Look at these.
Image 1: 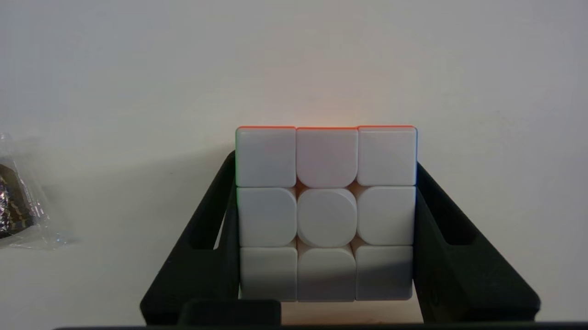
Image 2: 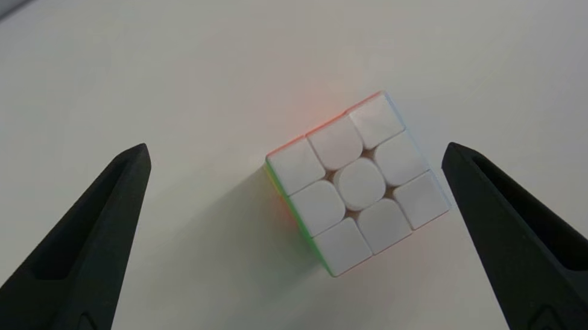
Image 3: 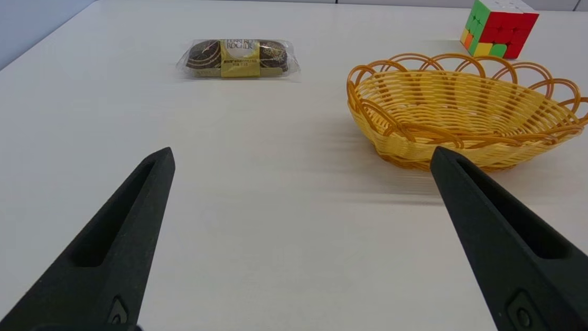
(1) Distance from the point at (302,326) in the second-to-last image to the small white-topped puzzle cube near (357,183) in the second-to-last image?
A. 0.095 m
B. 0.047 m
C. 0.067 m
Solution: A. 0.095 m
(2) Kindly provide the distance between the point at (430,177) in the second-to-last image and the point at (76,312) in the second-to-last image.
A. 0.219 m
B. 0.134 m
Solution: B. 0.134 m
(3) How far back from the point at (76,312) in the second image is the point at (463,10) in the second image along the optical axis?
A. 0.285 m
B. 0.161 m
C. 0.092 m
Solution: B. 0.161 m
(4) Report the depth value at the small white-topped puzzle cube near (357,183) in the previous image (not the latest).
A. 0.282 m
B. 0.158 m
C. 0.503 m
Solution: B. 0.158 m
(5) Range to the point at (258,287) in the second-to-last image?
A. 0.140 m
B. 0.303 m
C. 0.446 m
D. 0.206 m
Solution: D. 0.206 m
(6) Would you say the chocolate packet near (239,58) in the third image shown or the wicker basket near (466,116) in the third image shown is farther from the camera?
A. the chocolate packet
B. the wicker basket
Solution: A. the chocolate packet
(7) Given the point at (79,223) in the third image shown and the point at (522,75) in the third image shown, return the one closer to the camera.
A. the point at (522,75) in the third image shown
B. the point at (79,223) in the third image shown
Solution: B. the point at (79,223) in the third image shown
